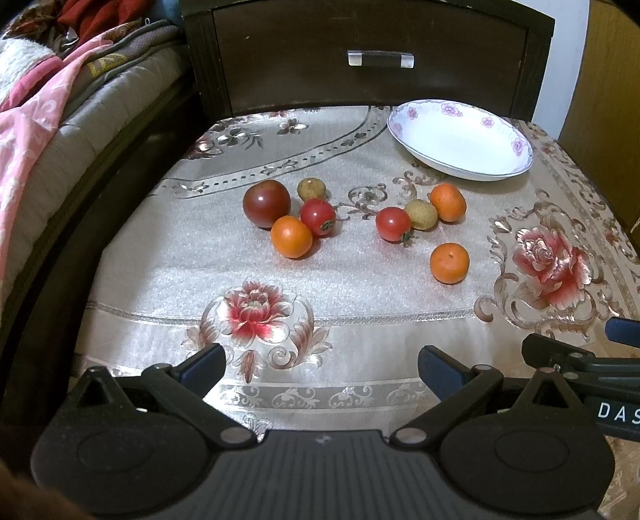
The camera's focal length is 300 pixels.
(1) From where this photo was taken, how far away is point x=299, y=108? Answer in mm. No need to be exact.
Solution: ~397 millimeters
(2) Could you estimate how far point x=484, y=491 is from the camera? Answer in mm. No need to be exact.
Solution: ~37 millimeters
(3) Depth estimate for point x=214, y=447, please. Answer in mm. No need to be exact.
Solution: ~56 millimeters
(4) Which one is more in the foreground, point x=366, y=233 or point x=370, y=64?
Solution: point x=366, y=233
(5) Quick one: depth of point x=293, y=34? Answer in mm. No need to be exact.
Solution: ~302 millimeters
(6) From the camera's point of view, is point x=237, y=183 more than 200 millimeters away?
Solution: yes
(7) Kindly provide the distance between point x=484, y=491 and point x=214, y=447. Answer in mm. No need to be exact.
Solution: ~57 millimeters
